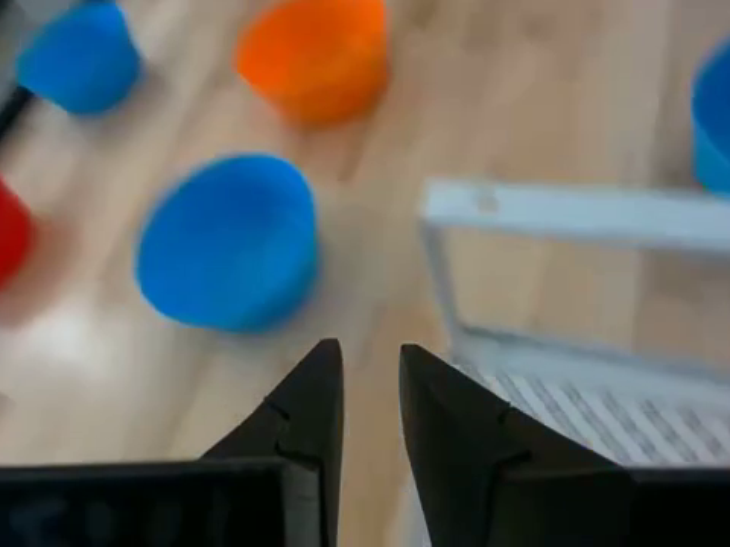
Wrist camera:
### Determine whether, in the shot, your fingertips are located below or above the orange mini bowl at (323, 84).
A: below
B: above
A

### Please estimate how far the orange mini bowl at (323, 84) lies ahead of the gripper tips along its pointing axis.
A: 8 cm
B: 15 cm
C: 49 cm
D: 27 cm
D

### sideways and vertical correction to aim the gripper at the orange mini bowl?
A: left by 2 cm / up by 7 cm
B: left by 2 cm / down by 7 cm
A

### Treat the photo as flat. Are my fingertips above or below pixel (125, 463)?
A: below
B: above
B

